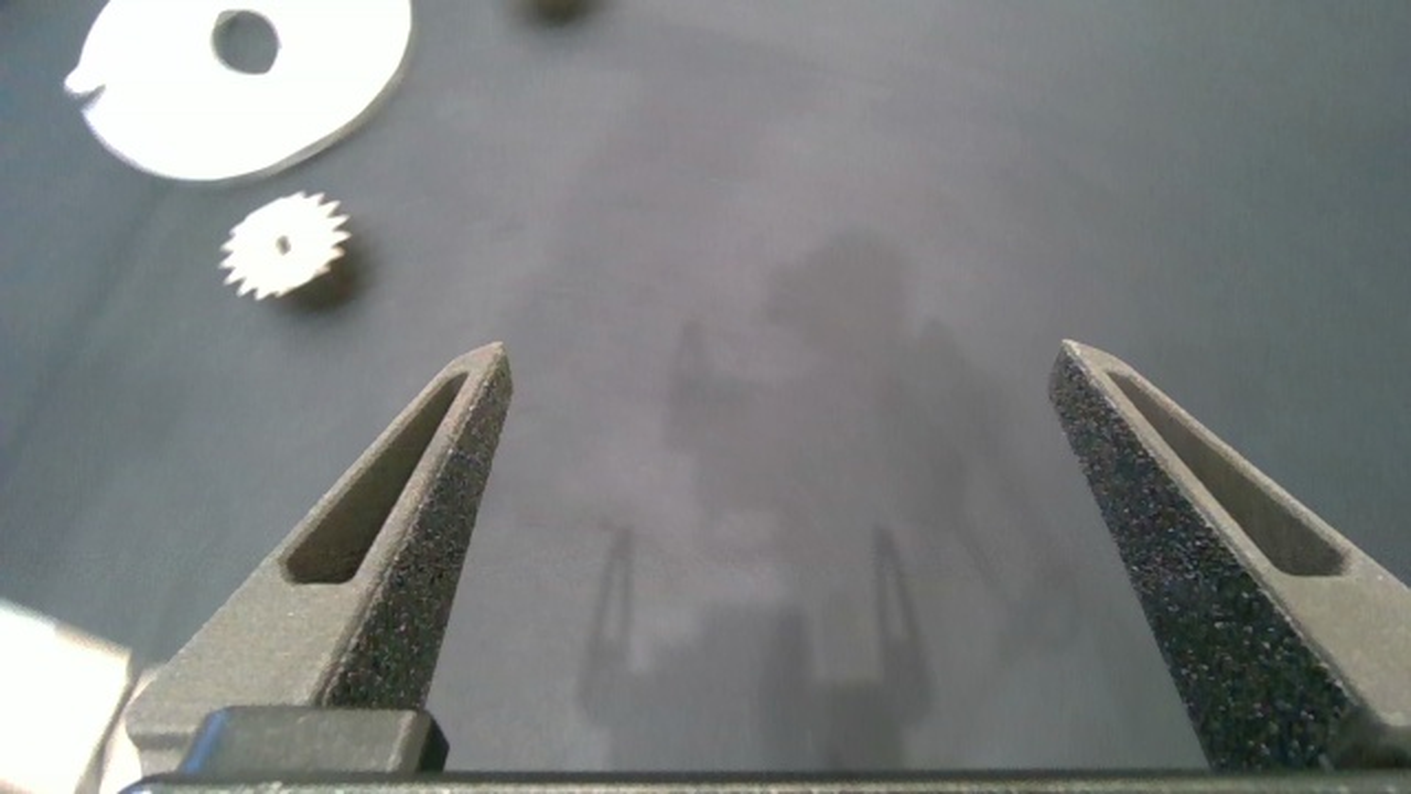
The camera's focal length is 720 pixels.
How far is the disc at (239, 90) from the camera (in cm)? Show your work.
Actual size ≈ 15.4 cm
Opposite edges: (65, 90), (386, 90)
Apparent size = 386 - 65 = 321 px
Depth = focal length · actual size / apparent size = 720 · 15.4 / 321 = 34.5 cm
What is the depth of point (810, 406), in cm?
29.2
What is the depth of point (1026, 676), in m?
0.264
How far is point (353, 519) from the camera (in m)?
0.088
